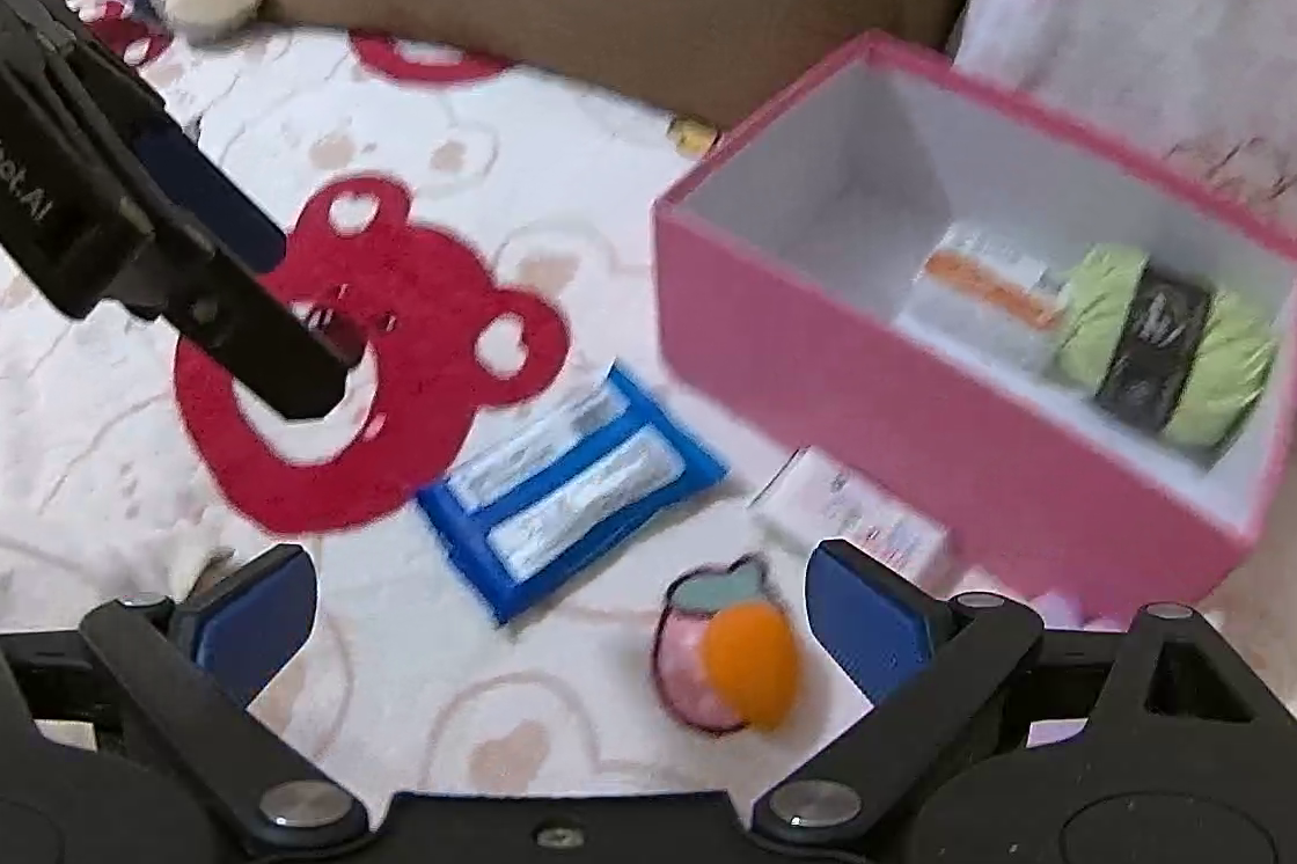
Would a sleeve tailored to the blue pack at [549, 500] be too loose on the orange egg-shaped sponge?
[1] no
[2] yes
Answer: [2]
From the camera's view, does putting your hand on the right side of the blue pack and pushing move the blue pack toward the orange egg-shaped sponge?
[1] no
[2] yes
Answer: [1]
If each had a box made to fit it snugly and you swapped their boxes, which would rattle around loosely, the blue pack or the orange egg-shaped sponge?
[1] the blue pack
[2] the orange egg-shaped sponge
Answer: [2]
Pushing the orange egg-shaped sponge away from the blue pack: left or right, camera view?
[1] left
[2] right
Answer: [2]
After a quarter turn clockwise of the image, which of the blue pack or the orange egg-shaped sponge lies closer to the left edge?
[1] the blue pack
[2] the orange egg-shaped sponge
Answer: [2]
